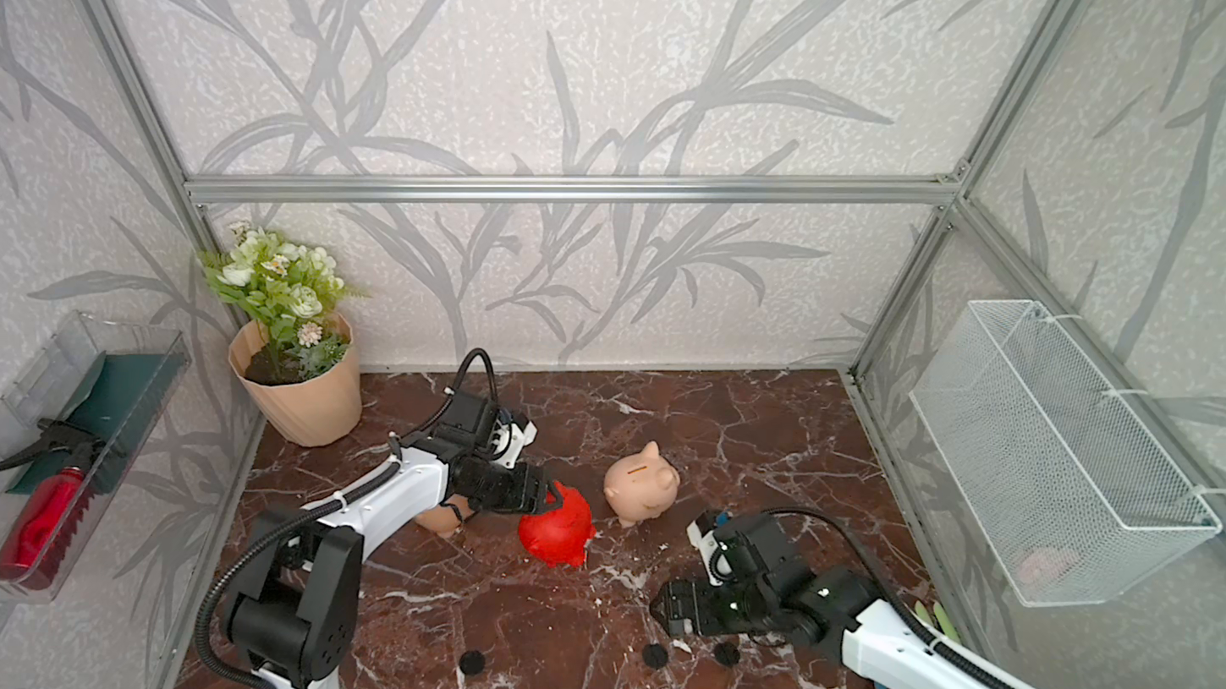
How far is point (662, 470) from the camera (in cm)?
95.6
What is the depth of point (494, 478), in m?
0.83
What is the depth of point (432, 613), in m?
0.92
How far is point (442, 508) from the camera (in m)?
0.78
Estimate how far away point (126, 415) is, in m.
0.68
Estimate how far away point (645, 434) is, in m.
1.13
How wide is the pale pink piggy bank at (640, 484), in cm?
12.0
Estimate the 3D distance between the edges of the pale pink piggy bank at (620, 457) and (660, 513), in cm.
10.7
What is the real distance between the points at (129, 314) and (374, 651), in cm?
58.2
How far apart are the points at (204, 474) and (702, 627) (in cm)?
84.1
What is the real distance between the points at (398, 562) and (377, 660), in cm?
15.4
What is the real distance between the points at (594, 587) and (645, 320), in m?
0.52
